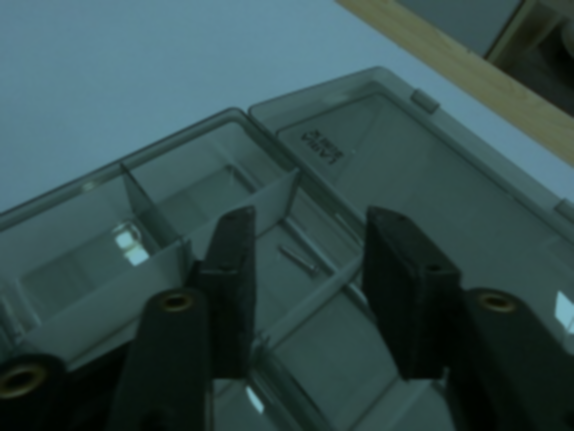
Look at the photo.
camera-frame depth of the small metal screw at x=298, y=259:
0.199 metres.
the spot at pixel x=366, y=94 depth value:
0.266 metres.
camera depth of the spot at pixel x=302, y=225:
0.209 metres.
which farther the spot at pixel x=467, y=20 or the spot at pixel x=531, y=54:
The spot at pixel x=531, y=54.
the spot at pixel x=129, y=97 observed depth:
0.243 metres.
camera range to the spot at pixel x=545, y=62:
1.518 metres.
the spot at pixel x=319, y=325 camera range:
0.181 metres.
